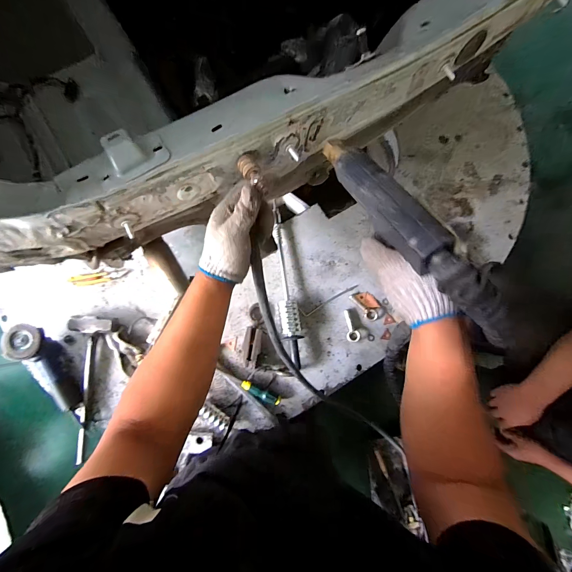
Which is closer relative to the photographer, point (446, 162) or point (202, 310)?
point (202, 310)

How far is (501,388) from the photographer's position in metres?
0.668

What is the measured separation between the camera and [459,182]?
105.9 cm

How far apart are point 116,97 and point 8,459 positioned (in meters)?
1.537

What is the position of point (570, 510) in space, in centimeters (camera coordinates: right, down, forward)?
(134.7, 106.4, 136.2)

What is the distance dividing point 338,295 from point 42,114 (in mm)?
830

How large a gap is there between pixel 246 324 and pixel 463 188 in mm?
924

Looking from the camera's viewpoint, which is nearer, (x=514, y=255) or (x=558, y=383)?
(x=558, y=383)

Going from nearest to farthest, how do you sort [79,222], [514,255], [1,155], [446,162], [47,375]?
[79,222] < [1,155] < [47,375] < [446,162] < [514,255]

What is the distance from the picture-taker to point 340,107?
0.382 meters

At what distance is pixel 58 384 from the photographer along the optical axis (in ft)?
2.896

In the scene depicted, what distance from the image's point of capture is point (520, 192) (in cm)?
103.8

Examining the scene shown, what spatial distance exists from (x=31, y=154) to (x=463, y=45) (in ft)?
2.387

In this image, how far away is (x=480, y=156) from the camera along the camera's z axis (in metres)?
1.058

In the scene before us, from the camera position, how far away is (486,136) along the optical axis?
106.0cm

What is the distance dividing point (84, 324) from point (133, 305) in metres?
0.143

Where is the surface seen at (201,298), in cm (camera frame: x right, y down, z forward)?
(-11.5, 1.7, 39.3)

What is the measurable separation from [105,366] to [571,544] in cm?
216.6

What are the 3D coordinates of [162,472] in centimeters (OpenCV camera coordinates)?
(-14.8, 22.4, 34.5)

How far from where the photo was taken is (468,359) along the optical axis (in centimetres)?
31.3

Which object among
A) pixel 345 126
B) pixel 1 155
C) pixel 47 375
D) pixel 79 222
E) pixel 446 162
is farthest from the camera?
pixel 446 162

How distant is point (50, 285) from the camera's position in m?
0.941
